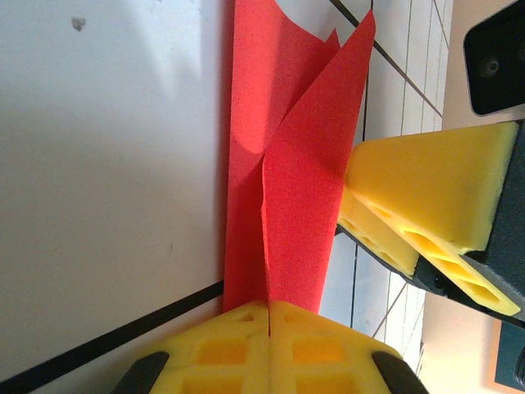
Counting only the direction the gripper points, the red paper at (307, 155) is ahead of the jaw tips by 33 mm.
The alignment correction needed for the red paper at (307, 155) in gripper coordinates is 13 mm right and 38 mm up.
